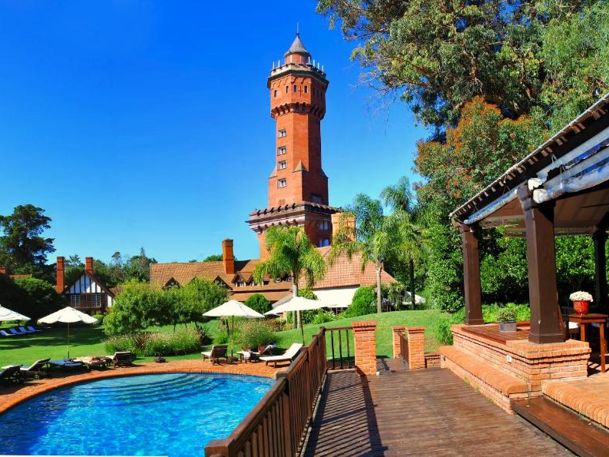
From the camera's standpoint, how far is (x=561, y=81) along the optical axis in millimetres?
18979

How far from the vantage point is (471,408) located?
672cm

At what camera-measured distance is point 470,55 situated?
20.4 meters

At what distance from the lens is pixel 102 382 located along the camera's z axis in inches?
635

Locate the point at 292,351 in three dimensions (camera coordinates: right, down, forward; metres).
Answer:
(-0.45, 4.45, 17.26)

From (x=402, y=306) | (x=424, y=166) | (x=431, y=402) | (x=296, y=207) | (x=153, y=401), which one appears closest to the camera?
(x=431, y=402)

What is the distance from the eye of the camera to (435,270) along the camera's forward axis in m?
19.1

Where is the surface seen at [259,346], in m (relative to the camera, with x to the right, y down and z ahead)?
(-2.05, 5.31, 21.37)

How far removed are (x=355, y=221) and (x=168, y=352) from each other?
17.1m

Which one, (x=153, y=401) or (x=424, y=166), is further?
(x=424, y=166)

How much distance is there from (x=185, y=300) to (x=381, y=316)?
1093 centimetres

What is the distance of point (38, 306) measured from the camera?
136ft

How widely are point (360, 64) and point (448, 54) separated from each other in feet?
15.0

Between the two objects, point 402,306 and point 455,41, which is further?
point 402,306

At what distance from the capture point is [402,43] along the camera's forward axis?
21128 mm

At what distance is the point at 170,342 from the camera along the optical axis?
71.3ft

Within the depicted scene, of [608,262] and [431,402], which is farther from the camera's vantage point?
[608,262]

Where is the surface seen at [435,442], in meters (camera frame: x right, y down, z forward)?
(1.42, 2.33, 5.26)

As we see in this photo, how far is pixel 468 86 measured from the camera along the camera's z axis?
20.6 meters

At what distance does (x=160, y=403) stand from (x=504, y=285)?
12345 millimetres

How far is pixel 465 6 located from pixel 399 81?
4.18 metres

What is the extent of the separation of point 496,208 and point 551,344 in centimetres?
282

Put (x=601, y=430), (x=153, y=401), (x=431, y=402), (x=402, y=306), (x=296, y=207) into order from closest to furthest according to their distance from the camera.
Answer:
(x=601, y=430), (x=431, y=402), (x=153, y=401), (x=402, y=306), (x=296, y=207)
